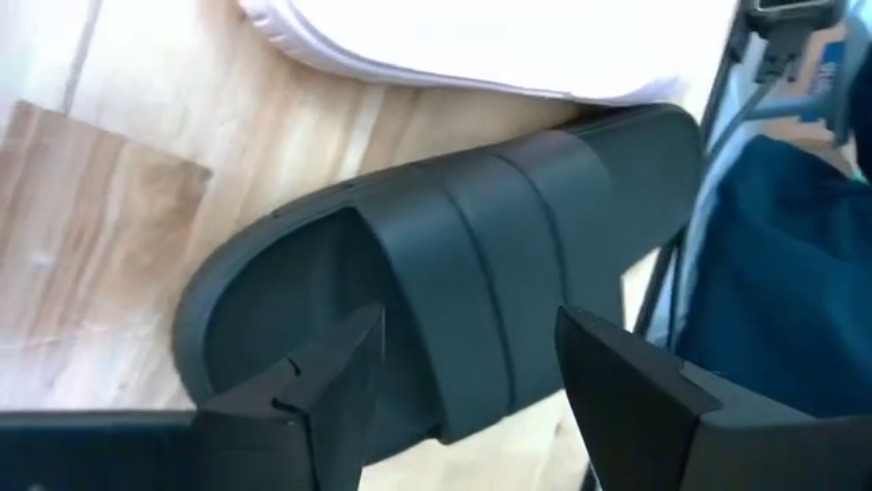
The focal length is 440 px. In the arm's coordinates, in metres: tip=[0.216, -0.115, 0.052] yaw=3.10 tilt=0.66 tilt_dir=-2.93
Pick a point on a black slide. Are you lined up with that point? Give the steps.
Black slide: at (450, 273)
Spot straight below the gripper: (379, 282)
Offset right in the picture ≈ 0.018 m
Offset up in the picture ≈ 0.004 m
Picture right, in the arm's axes = (cos(yaw), sin(yaw)) = (cos(3.10), sin(3.10)) = (-0.999, 0.042)
Picture up, in the arm's axes = (-sin(yaw), cos(yaw)) = (-0.042, -0.999)
Move = offset right * picture right + offset up * picture up = 0.018 * (-0.999, 0.042) + 0.004 * (-0.042, -0.999) = (-0.018, -0.003) m
New position = tip + move = (0.216, -0.115) + (-0.018, -0.003) = (0.198, -0.118) m
Length of the move = sqrt((-0.018)^2 + (-0.003)^2) = 0.018 m
Lined up (within 0.02 m)? 0.018 < 0.02, so yes
